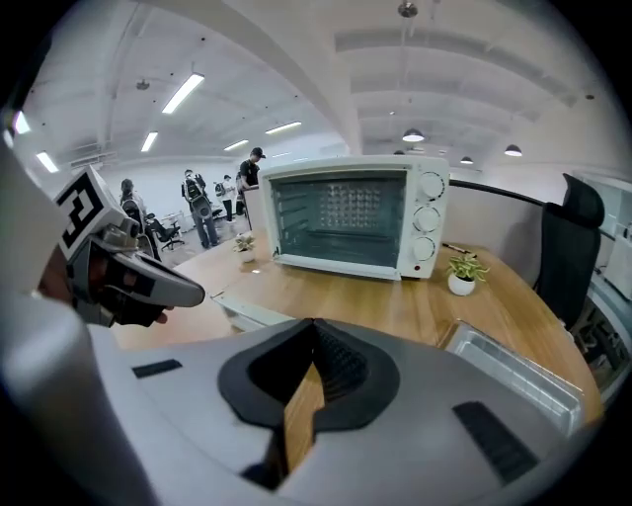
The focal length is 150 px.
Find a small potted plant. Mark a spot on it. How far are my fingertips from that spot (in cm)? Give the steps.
Where the fingertips would meet: pixel (306, 316), depth ≈ 10.7 cm
Small potted plant: pixel (244, 241), depth ≈ 44.7 cm
Forward = object depth − fingertip depth = 44.7 − 10.7 = 34.0 cm
Right of the fingertips ≈ -21.9 cm
Down from the fingertips ≈ -6.8 cm
Straight-line distance = √(forward² + right² + down²) = √(34.0² + (-21.9)² + (-6.8)²) = 41.0 cm
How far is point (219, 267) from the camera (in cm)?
44.6
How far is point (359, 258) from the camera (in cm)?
36.6
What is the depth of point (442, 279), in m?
0.303
